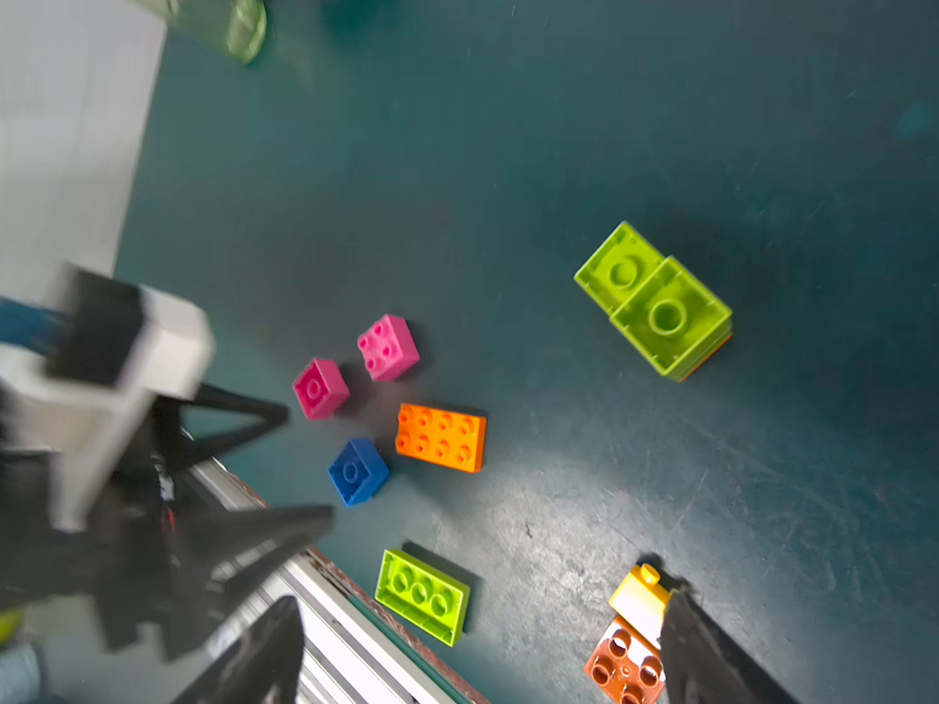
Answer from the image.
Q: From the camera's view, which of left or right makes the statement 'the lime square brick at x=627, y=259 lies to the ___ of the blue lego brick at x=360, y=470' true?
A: right
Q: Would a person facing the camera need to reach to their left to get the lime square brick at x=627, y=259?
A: yes
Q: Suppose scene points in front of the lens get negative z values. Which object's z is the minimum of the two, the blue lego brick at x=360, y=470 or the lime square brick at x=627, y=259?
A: the blue lego brick
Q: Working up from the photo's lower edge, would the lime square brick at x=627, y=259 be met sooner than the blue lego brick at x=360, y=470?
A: no
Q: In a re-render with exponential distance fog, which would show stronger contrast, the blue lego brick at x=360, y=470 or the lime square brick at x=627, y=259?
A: the lime square brick
